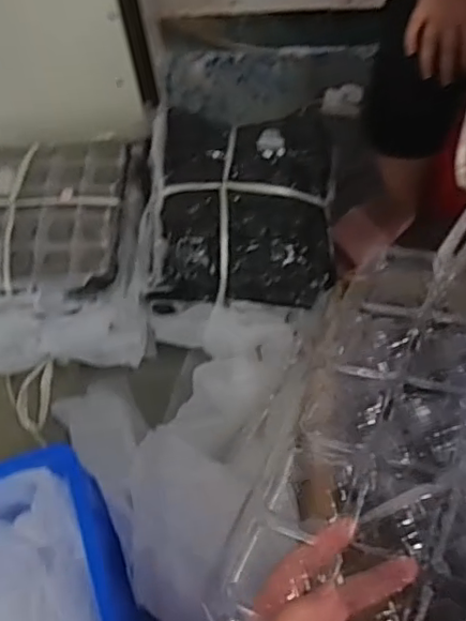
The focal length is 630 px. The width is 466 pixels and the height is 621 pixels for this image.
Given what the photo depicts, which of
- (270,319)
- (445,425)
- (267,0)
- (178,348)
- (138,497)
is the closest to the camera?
(445,425)

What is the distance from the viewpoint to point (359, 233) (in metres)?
1.216

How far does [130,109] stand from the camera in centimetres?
119.6

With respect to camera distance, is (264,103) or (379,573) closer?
(379,573)

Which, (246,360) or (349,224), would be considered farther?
(349,224)

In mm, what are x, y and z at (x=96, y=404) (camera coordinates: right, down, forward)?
(-222, 158, 1057)

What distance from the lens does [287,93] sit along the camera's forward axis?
4.619 feet

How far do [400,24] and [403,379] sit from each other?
66.0 centimetres

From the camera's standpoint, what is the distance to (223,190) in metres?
1.048

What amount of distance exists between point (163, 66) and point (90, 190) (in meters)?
0.500

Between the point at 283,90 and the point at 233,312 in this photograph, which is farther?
the point at 283,90

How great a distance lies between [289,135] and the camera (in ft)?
3.613

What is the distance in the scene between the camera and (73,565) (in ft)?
2.737

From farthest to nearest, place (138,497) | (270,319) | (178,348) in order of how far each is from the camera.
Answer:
1. (178,348)
2. (270,319)
3. (138,497)

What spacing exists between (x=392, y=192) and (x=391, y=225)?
0.061 m

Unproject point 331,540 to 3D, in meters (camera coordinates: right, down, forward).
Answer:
(0.055, 0.128, 0.337)

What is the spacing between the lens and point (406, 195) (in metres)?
1.182

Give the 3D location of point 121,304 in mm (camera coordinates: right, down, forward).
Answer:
(-178, -5, 1049)

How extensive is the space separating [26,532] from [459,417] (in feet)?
2.048

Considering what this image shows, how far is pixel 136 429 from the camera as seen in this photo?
1.081 m

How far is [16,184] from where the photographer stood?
1.097m

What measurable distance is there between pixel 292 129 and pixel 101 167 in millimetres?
330

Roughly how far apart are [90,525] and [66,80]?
2.315 ft
